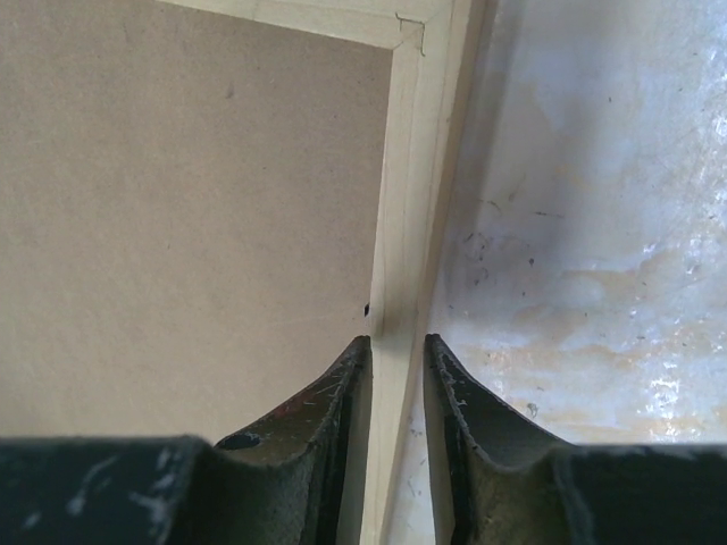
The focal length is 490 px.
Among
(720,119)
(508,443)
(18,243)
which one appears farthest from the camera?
(18,243)

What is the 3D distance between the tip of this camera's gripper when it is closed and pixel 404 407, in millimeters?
49

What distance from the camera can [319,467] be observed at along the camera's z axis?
6.6 cm

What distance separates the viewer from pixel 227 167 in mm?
157

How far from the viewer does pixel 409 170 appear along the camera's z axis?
0.442 feet

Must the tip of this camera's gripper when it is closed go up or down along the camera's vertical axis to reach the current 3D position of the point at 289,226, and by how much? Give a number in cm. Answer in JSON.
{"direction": "up", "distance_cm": 3.6}

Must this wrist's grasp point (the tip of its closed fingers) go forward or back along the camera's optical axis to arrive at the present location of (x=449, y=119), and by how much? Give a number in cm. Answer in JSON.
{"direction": "back", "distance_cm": 2.7}

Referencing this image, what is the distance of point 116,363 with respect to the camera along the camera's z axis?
24.9cm

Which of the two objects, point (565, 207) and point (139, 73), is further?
point (139, 73)

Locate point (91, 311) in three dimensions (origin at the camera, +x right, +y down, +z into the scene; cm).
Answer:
(-12.1, 1.8, 23.2)

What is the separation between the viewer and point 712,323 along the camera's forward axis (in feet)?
0.399

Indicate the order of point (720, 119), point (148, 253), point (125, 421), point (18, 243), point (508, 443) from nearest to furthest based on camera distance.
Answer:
point (508, 443)
point (720, 119)
point (148, 253)
point (18, 243)
point (125, 421)

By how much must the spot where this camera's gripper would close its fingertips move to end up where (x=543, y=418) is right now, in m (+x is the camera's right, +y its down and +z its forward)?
(0.052, 0.029, 0.015)

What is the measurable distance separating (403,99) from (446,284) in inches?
2.23

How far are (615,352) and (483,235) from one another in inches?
2.10

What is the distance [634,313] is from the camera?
130mm

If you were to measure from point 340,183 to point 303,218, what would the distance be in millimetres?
19

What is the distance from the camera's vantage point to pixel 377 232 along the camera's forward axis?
0.149 metres

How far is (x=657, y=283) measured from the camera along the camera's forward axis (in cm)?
12.2

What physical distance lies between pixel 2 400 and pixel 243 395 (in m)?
0.213

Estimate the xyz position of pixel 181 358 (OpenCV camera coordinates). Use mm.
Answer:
(-79, 37, 221)

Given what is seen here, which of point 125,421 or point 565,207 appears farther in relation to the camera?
point 125,421

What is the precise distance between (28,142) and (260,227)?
9.4 cm

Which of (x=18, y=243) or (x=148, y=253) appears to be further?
(x=18, y=243)

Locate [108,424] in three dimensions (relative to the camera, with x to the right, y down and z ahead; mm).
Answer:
(-144, 86, 291)

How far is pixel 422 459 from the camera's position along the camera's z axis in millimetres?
203
